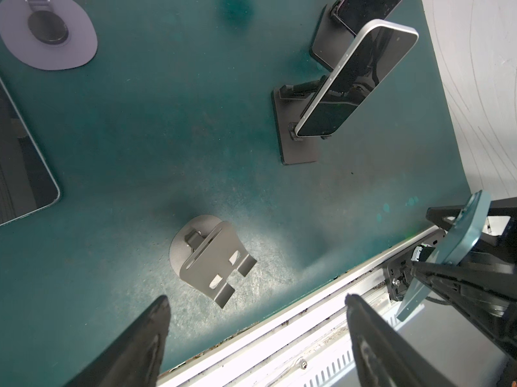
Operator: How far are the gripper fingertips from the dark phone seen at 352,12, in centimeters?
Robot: ~42.2 centimeters
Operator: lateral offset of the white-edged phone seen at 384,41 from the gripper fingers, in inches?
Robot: 4.8 inches right
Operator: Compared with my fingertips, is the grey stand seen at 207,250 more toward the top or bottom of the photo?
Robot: top
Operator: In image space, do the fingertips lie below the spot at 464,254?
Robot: yes
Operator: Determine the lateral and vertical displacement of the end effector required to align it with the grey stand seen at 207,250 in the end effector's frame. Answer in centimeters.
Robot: 4.1 centimeters left, 4.3 centimeters down
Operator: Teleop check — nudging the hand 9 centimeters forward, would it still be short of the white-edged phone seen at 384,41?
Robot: yes
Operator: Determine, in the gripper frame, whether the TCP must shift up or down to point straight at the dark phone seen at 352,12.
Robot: up
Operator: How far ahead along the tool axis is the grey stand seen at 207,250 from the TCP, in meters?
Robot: ~0.083 meters
